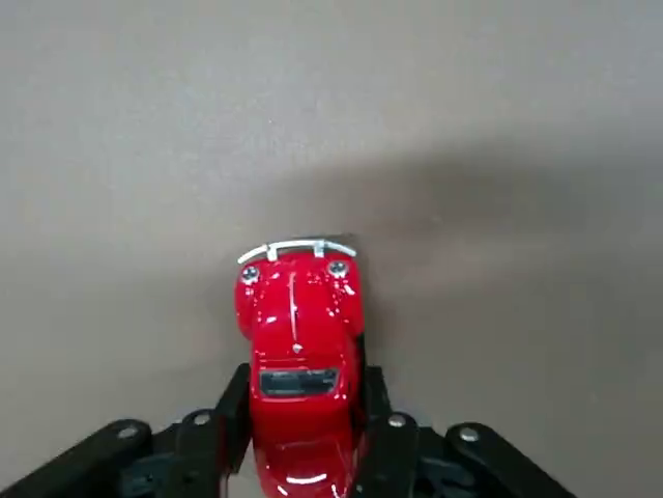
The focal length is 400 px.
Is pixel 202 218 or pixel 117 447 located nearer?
pixel 117 447

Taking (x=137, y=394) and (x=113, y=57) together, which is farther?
(x=137, y=394)

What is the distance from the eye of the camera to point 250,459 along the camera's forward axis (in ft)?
0.591

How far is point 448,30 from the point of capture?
0.134 metres

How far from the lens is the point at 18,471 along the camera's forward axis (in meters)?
0.195

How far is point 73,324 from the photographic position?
0.571ft

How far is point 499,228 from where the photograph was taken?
14.8cm

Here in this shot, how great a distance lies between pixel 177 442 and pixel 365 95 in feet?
0.398

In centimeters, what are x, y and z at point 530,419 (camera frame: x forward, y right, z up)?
(16.3, 8.1, -6.8)

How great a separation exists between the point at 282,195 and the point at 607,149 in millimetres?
116

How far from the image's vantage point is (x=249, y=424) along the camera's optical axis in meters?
0.129

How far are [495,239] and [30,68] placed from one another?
186 millimetres

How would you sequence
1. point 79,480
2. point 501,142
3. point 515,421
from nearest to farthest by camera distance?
1. point 79,480
2. point 501,142
3. point 515,421

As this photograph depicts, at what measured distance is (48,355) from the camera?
179mm

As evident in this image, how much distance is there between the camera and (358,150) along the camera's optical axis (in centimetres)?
14.6

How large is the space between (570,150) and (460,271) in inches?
2.22

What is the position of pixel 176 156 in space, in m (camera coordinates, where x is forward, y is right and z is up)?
(0.153, -0.060, 0.038)

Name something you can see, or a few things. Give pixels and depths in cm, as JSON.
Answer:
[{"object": "red toy car", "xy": [296, 342], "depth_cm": 12.8}]
